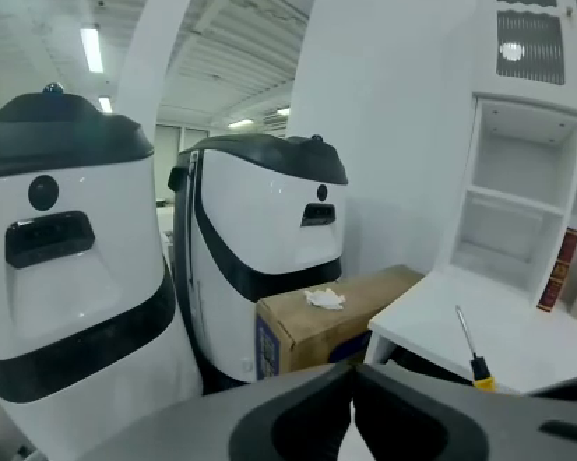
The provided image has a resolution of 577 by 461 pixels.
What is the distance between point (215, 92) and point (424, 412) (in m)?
5.162

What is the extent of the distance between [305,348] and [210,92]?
505.2 centimetres

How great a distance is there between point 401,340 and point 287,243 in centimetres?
44.9

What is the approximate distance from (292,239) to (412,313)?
0.424m

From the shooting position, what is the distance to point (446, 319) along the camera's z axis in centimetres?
27.1

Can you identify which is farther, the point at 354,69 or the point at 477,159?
the point at 354,69

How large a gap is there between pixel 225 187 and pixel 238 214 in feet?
0.288

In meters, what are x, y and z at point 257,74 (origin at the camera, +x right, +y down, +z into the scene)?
(-0.619, -2.529, 3.221)

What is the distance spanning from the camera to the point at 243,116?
4902 mm

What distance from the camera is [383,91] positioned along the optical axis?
867 mm

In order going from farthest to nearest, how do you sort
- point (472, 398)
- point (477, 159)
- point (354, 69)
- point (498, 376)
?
point (354, 69)
point (477, 159)
point (498, 376)
point (472, 398)

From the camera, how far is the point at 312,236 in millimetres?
720

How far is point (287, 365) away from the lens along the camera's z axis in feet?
1.194

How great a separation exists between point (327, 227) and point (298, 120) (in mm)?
945

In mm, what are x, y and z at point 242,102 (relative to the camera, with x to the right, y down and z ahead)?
(-1114, -2799, 4536)

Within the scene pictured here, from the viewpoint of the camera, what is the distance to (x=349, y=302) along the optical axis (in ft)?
1.563

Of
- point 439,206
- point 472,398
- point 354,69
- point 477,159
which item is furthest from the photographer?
point 354,69

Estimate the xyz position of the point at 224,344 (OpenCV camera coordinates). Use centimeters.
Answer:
(-24.6, 39.4, 70.6)

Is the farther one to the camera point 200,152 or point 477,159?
point 200,152

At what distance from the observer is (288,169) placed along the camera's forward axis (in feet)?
1.981

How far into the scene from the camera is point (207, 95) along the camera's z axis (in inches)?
165.96

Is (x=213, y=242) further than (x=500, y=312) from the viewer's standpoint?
Yes

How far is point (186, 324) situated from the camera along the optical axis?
95.7cm
